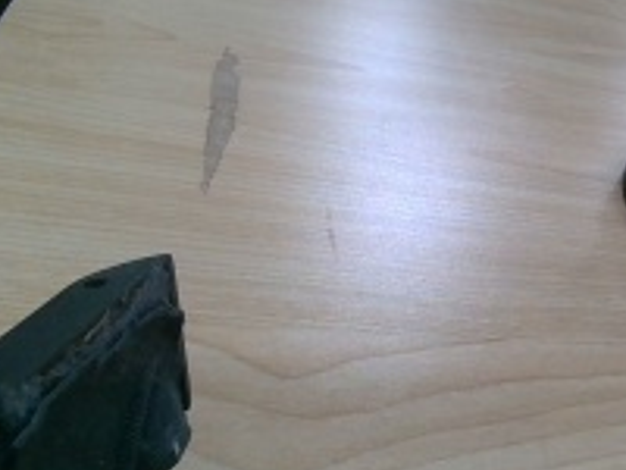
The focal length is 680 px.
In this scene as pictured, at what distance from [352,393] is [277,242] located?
0.054 m

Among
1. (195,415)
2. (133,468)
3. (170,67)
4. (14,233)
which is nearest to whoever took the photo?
(133,468)

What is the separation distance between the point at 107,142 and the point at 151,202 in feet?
0.103

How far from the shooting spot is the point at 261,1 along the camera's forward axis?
322 millimetres

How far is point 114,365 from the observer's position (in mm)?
76

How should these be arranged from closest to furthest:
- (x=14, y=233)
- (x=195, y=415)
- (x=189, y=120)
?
(x=195, y=415)
(x=14, y=233)
(x=189, y=120)

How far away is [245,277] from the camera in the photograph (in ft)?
0.593

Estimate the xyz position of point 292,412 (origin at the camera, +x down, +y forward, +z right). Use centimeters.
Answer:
(3.9, 14.9, -0.4)

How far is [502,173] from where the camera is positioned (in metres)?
0.241

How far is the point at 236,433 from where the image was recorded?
0.471 feet

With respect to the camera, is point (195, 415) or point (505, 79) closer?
point (195, 415)

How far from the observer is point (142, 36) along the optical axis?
0.276 m

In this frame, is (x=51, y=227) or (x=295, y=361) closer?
(x=295, y=361)

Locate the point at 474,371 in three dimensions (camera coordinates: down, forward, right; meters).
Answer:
(0.034, 0.164, 0.040)

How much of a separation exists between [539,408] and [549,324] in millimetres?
32

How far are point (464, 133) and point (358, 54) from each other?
0.214 feet

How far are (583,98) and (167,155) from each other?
7.79 inches

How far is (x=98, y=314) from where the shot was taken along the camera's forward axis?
77 millimetres

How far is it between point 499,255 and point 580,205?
0.052 meters

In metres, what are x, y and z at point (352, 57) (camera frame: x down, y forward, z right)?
(-0.075, 0.294, 0.018)

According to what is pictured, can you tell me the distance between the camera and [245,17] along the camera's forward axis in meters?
0.305

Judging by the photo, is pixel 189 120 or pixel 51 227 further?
pixel 189 120

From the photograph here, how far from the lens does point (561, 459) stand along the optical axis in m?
0.147
